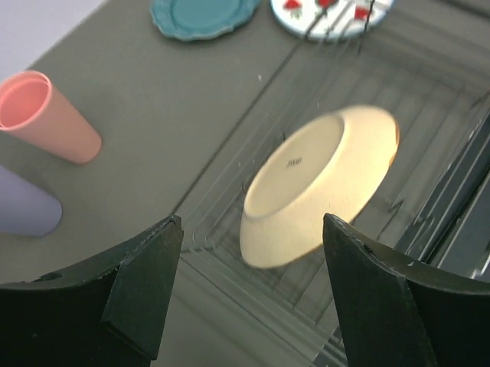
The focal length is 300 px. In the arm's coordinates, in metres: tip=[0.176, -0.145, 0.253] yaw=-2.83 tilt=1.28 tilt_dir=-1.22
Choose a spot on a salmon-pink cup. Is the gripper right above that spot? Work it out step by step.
Salmon-pink cup: at (38, 115)
Spot straight below the gripper: (273, 259)
Error right in the image ~ -0.273 m
Error up in the image ~ 0.173 m
Image right, in the arm's axes = (cos(yaw), sin(yaw)) = (cos(-2.83), sin(-2.83)) = (-0.952, -0.307)
Image up, in the arm's axes = (-sin(yaw), cos(yaw)) = (0.307, -0.952)
Move = error right * image right + error up * image up = -0.273 * (-0.952, -0.307) + 0.173 * (0.307, -0.952) = (0.313, -0.081) m
New position = tip + move = (0.176, -0.145) + (0.313, -0.081) = (0.489, -0.226) m
Distance to move = sqrt(0.313**2 + (-0.081)**2) = 0.323 m
Lined up (within 0.02 m)? 0.323 >= 0.02, so no
